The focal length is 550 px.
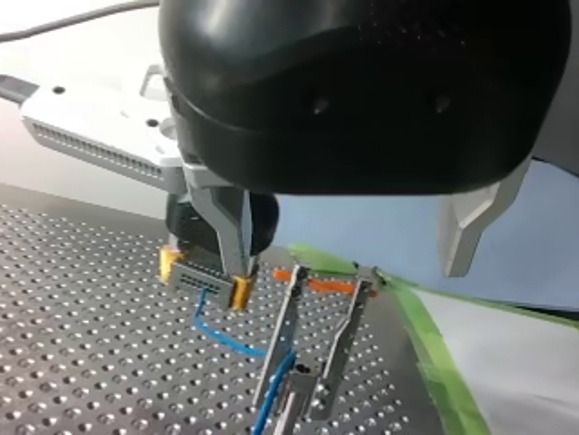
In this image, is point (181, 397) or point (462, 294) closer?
point (181, 397)

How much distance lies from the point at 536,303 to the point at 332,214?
1.023ft

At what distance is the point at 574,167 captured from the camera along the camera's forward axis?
3.631 ft

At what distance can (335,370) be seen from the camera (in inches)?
8.36

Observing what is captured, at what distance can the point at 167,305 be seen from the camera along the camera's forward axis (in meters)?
0.482

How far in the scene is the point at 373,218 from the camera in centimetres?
83.5

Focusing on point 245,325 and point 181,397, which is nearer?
point 181,397

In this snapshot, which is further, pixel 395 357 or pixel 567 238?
pixel 567 238

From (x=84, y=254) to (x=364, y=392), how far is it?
291 mm

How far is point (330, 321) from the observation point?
53.5cm

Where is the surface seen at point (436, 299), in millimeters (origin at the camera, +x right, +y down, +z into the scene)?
(186, 104, 685)

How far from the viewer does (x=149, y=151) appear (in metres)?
0.223

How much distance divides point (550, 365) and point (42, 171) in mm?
935

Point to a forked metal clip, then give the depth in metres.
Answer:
[344,339], 0.209 metres

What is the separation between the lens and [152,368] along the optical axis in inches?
15.62

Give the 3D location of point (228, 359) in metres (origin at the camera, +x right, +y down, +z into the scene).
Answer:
(-0.047, 0.111, 0.426)

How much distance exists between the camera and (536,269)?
31.84 inches

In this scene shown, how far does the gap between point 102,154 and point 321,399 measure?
136mm
